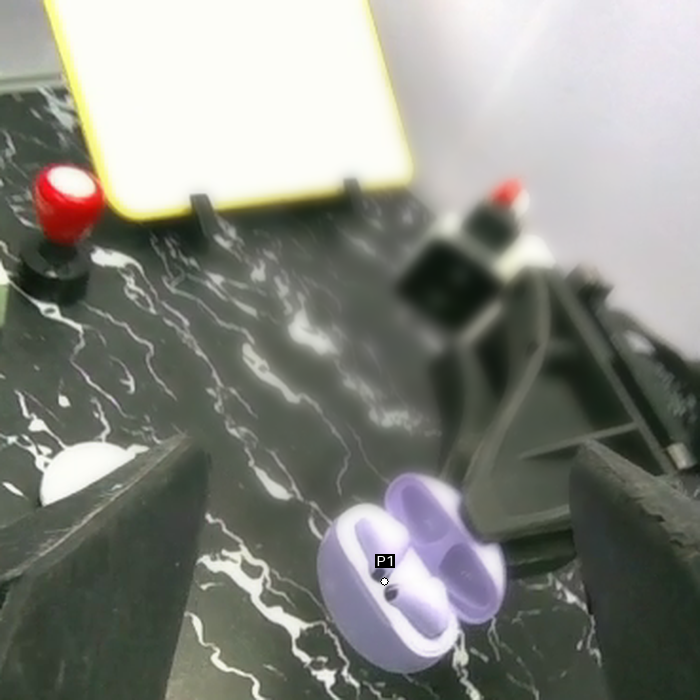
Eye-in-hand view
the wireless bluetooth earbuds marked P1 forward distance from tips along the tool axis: 0.6 centimetres
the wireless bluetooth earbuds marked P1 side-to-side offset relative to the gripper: 0.1 centimetres to the left
